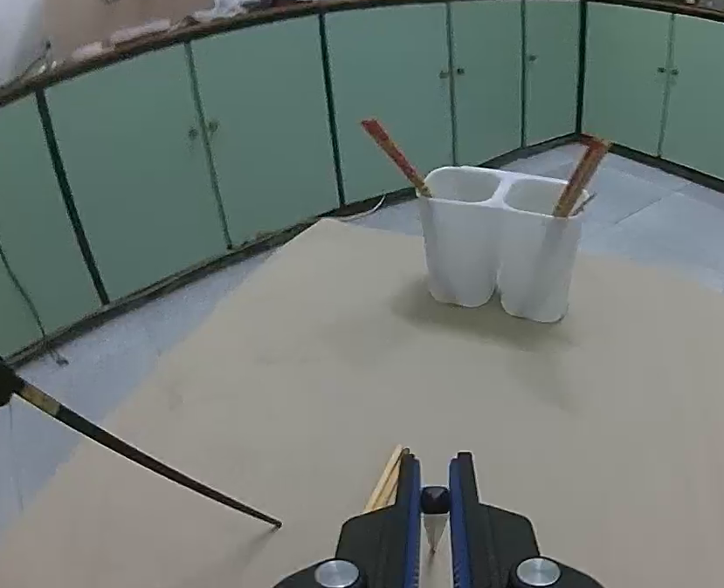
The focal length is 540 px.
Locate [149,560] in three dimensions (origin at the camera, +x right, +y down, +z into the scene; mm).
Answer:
(-160, 188, 333)

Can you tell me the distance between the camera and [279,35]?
150.4cm

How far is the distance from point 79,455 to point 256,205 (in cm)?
136.6

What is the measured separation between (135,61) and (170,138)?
0.848ft

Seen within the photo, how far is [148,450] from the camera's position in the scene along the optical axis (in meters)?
0.425

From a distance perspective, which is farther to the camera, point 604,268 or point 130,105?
point 130,105

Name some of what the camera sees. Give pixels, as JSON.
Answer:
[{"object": "dark chopstick", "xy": [155, 462]}]

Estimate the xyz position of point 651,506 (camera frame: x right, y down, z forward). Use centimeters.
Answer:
(20.0, 14.9, 31.6)

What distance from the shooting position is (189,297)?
163.1cm

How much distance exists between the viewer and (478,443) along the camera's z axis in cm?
39.3

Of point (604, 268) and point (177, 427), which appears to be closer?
point (177, 427)

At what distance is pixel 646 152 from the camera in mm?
2185

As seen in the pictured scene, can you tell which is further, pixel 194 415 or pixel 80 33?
pixel 80 33

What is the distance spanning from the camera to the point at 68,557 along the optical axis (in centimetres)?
33.6

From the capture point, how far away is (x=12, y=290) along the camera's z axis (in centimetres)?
132.7

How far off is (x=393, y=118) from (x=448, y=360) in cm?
153.1

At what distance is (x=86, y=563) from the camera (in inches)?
13.07

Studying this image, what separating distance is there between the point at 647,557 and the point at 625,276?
0.356m
